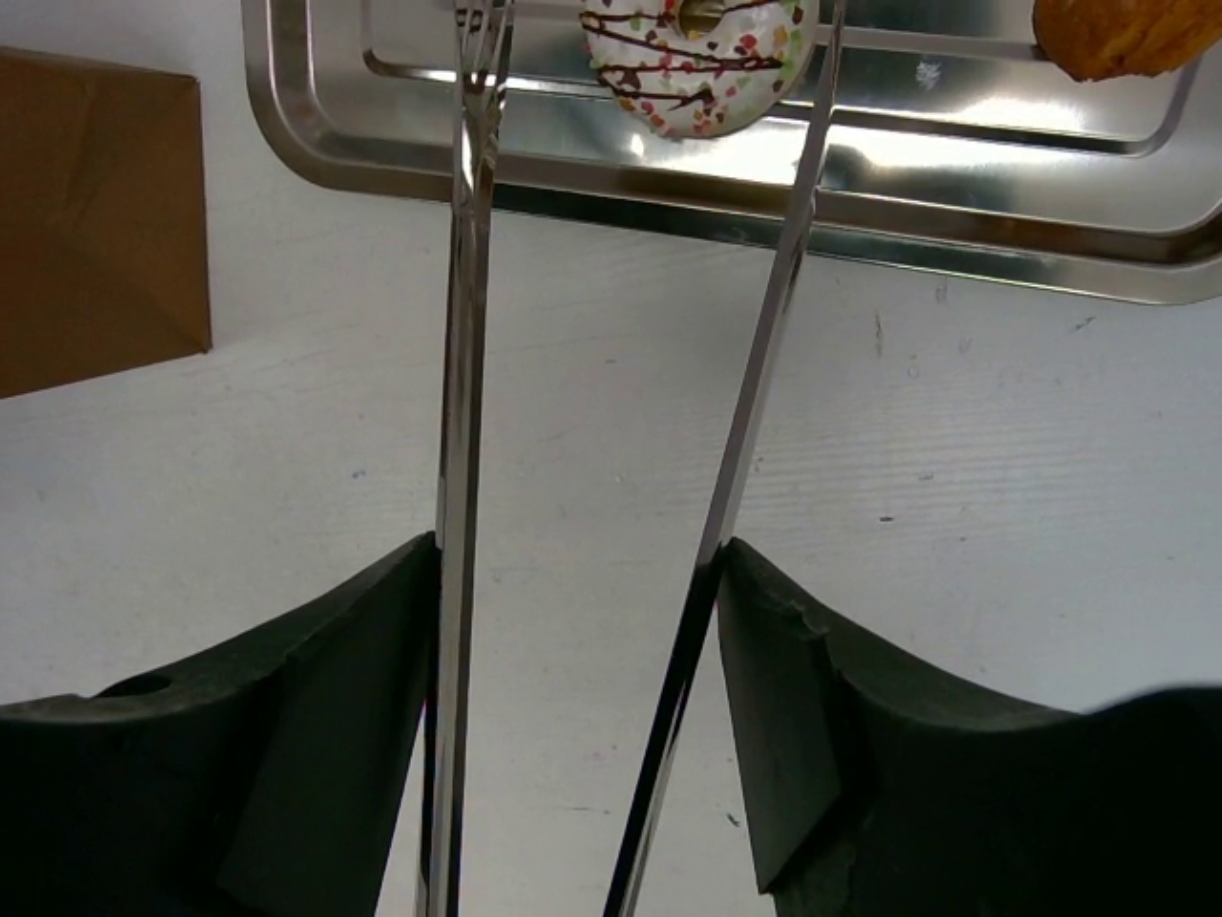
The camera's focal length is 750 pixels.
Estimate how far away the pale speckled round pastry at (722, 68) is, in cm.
23.1
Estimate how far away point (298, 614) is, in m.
0.10
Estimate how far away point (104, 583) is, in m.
0.40
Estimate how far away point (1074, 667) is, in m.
0.28
